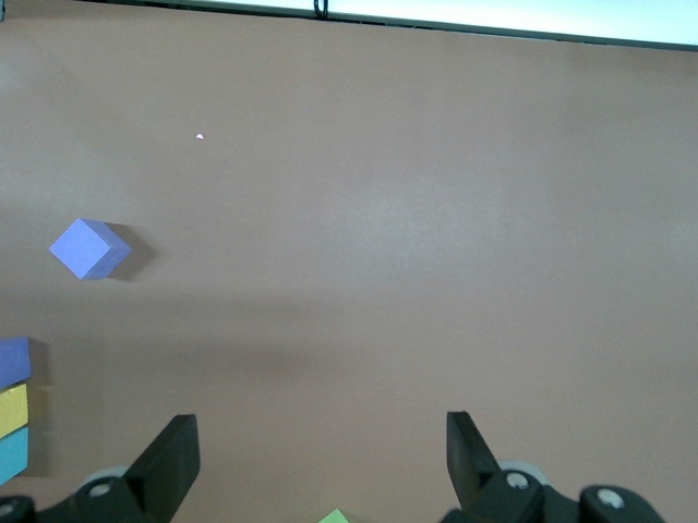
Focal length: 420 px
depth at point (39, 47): 60.9cm
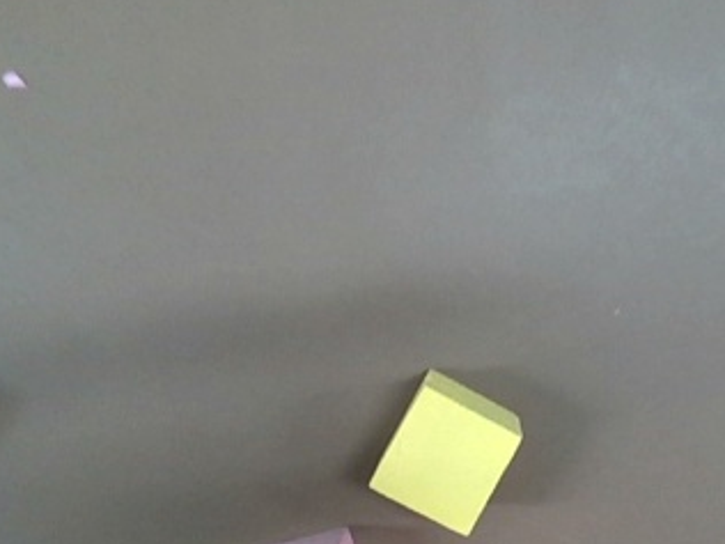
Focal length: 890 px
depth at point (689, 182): 48.4cm
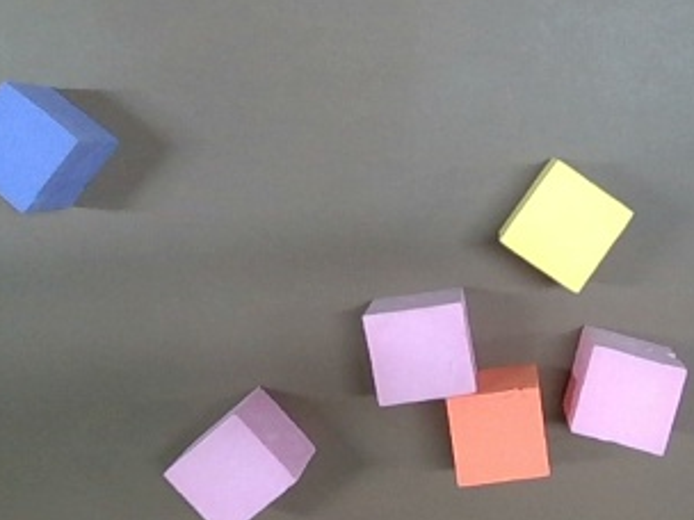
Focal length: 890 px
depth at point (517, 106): 58.4cm
